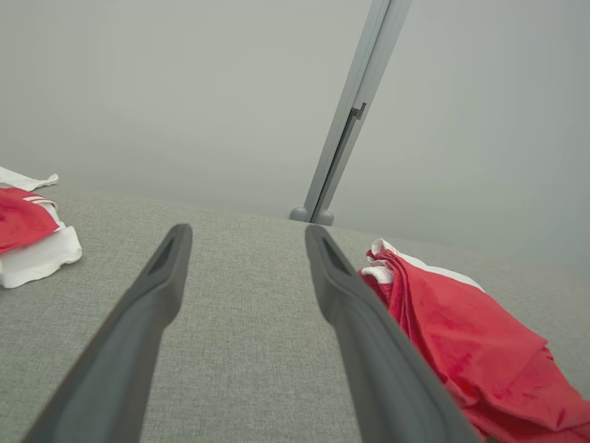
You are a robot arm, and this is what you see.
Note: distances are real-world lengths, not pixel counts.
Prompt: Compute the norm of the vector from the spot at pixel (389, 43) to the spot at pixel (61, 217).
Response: Close to 61.5 centimeters.

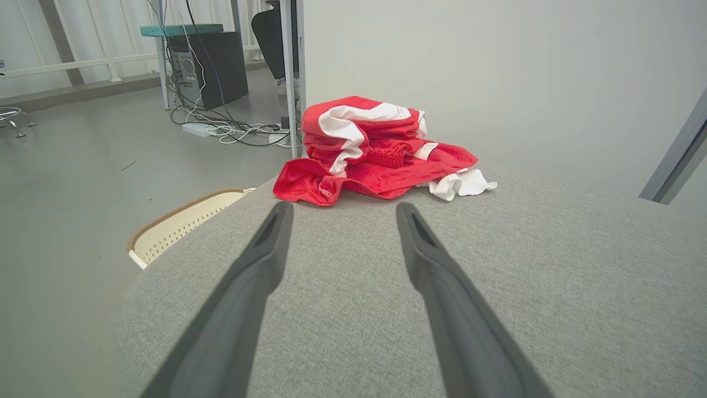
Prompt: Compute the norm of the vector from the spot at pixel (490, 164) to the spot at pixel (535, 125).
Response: Close to 32.6 centimeters.

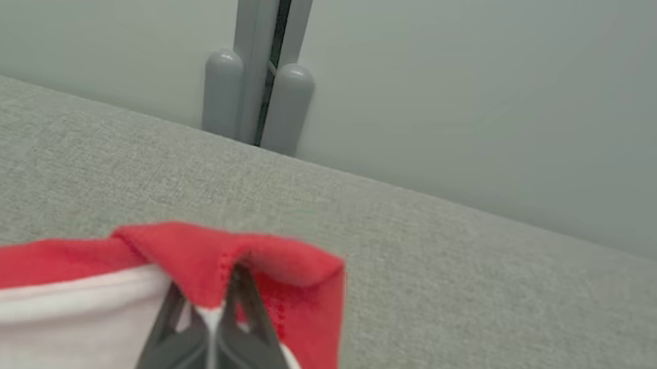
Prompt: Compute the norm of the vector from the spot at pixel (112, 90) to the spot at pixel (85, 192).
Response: Close to 38.8 centimeters.

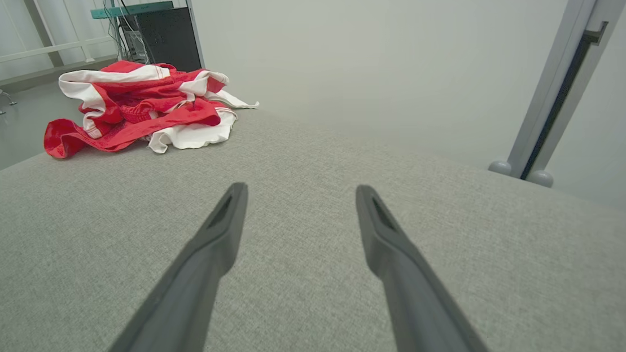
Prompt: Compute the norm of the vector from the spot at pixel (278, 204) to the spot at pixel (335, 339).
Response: Close to 12.9 centimeters.

